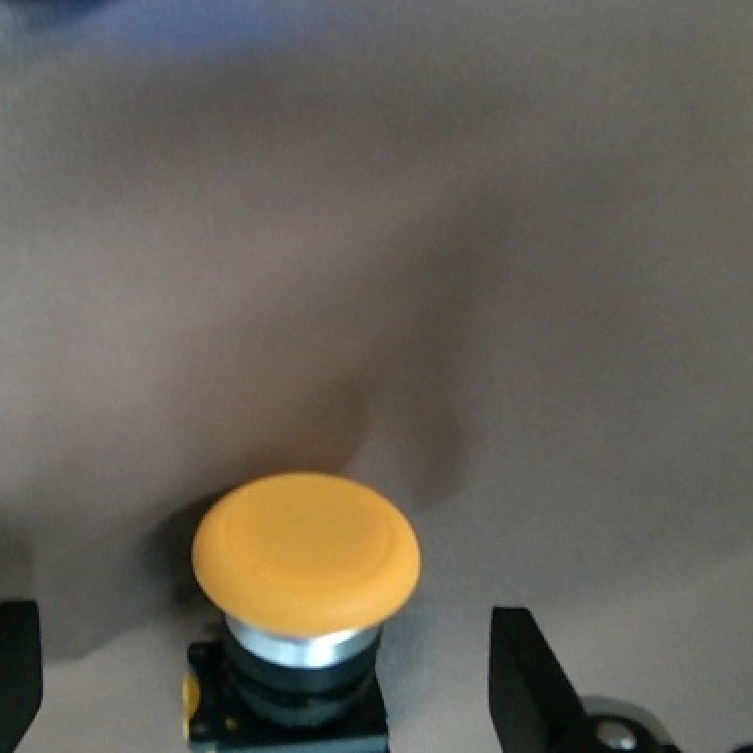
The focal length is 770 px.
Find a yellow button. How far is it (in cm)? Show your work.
Location: (300, 554)
Edges: (194, 554), (418, 554)
Size in the image = 418 - 194 = 224 px
Actual size ≈ 3.8 cm
Depth = focal length × actual size / size in the image = 770 × 3.8 / 224 = 13.1 cm
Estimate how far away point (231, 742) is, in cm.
13.0
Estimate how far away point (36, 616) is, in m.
0.145
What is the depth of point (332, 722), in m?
0.134
